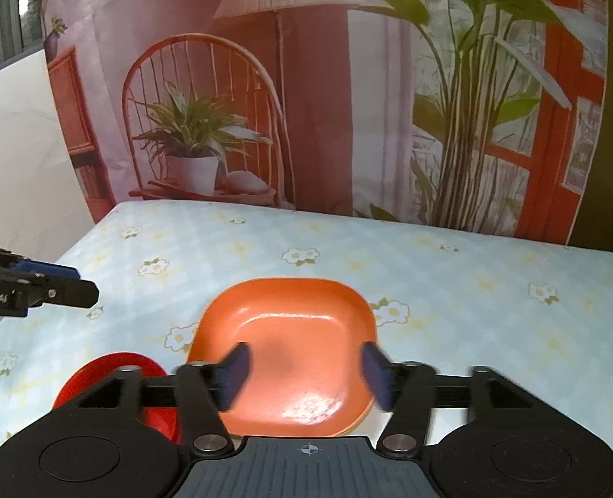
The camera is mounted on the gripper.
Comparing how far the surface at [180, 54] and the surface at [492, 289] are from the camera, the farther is the surface at [180, 54].
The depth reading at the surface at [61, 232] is 88 cm.
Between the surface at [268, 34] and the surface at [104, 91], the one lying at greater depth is the surface at [104, 91].
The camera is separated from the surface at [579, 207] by 36 cm.
